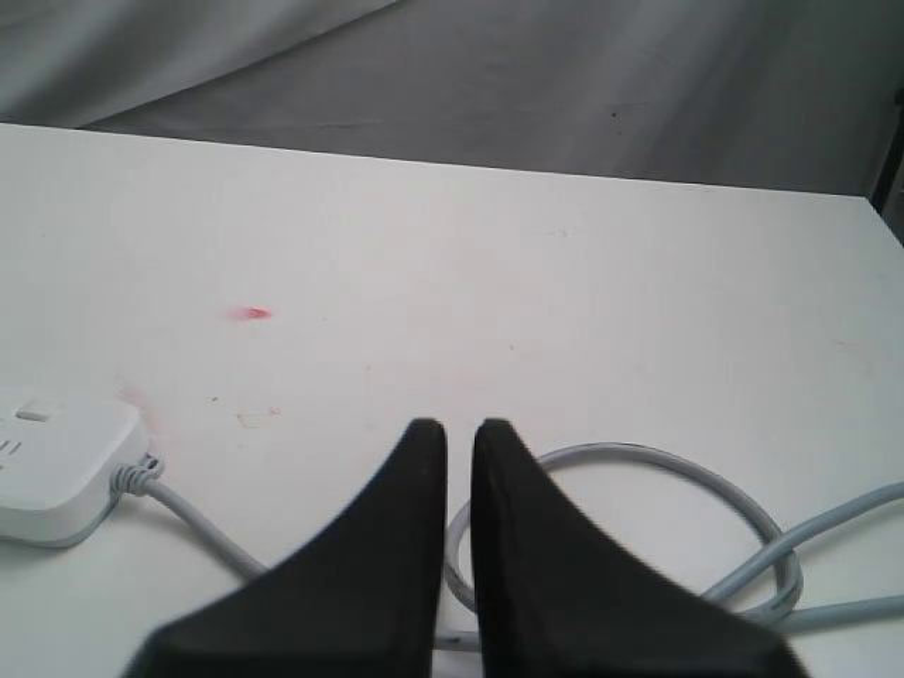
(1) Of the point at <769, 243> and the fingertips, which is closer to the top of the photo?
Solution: The point at <769, 243>
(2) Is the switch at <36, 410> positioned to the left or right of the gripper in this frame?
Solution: Left
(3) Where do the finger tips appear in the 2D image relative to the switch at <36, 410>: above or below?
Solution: Below
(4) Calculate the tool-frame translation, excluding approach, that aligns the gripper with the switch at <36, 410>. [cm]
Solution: Left 19.9 centimetres, down 9.0 centimetres
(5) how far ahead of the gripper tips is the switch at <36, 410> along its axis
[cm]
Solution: 20.2 centimetres
